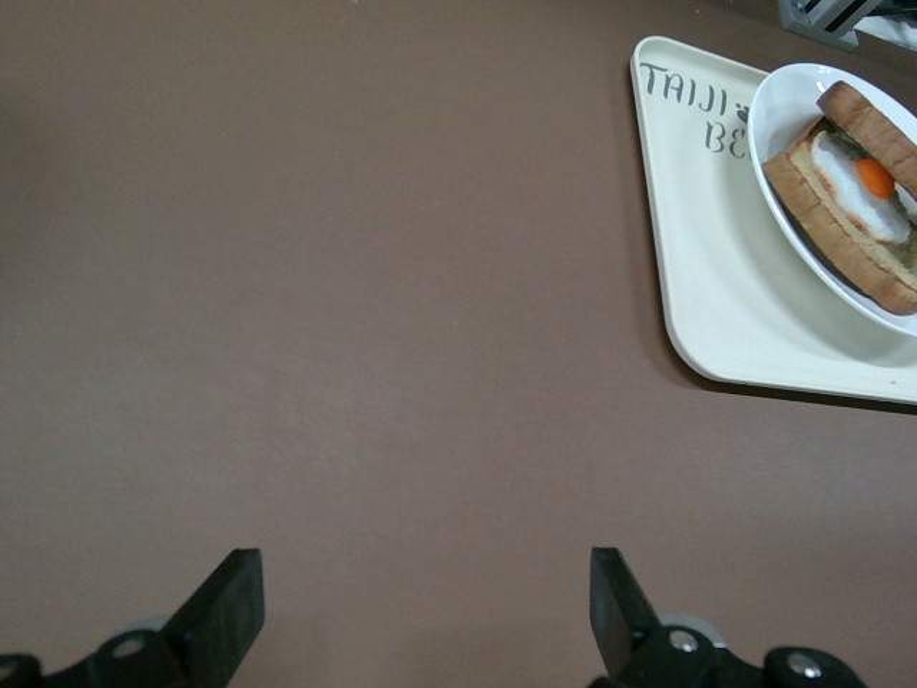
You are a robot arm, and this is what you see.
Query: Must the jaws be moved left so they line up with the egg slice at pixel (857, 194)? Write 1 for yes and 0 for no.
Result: 0
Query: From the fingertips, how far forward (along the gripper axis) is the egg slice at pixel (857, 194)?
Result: About 21.2 centimetres
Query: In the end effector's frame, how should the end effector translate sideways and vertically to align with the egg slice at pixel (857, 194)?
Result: 26.9 centimetres to the right, then 14.7 centimetres up
